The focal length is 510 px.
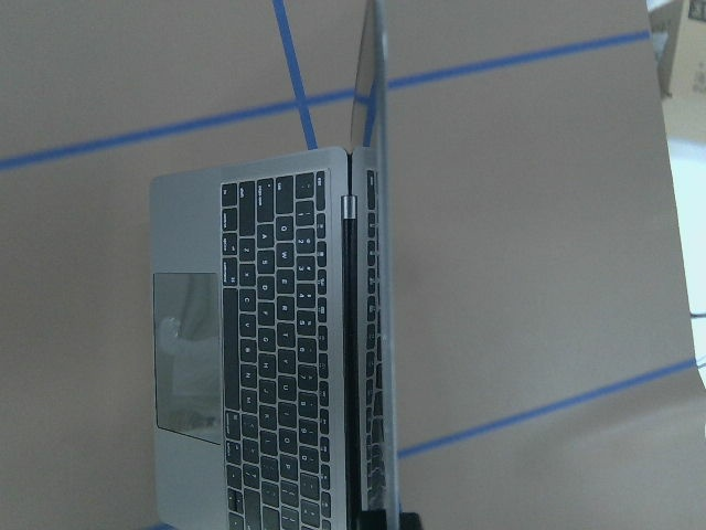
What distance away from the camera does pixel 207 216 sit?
1.159ft

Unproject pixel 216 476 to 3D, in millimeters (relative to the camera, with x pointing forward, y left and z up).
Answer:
(355, 94, -145)

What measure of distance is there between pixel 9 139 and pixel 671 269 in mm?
713

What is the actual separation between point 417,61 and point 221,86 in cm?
20.0

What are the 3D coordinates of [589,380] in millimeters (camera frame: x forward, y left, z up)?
(595, -275, -132)

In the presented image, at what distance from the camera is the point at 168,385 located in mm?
381

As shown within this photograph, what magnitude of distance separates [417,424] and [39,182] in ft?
1.493

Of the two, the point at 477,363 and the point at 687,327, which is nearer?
the point at 477,363

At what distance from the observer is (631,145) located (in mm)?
574

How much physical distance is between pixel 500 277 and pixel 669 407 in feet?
0.903

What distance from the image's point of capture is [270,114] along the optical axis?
0.509 m

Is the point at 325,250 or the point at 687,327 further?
the point at 687,327

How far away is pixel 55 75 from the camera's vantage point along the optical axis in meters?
0.476

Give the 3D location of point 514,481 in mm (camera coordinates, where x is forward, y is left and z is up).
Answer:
(593, -187, -249)

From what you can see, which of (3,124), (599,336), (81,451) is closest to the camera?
(3,124)

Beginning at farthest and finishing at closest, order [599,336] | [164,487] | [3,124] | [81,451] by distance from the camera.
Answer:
1. [599,336]
2. [81,451]
3. [3,124]
4. [164,487]

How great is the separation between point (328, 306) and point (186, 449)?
17.3 cm

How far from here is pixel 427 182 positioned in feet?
1.777

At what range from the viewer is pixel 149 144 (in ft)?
1.621

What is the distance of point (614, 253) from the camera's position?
1.915 feet

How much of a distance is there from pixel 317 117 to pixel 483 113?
177mm

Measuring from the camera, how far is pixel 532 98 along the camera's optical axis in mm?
550
